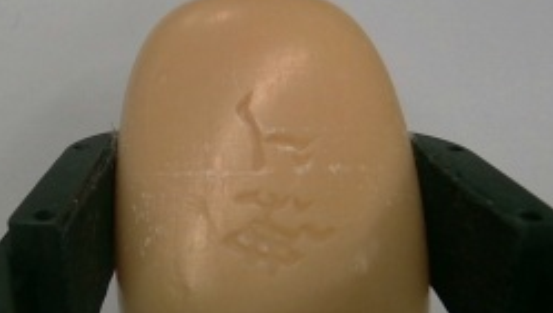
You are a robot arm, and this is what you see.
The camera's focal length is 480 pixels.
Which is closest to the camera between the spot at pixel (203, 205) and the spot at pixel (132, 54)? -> the spot at pixel (203, 205)
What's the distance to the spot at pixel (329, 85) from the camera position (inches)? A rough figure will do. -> 3 inches
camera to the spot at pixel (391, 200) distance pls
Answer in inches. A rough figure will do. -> 3 inches
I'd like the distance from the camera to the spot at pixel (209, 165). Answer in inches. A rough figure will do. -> 3 inches
